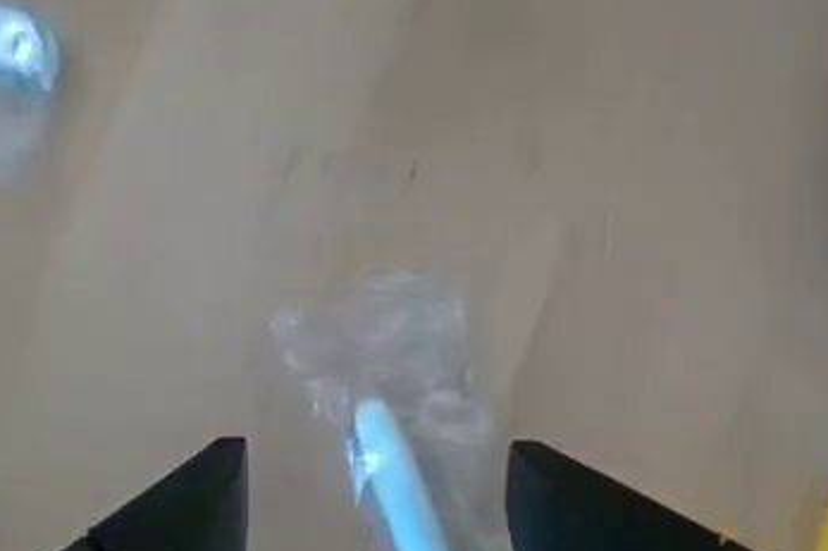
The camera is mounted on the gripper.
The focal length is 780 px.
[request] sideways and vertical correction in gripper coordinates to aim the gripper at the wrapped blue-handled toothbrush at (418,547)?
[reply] right: 0.4 in; down: 1.3 in
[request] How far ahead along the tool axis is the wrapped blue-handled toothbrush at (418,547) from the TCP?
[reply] 1.2 in
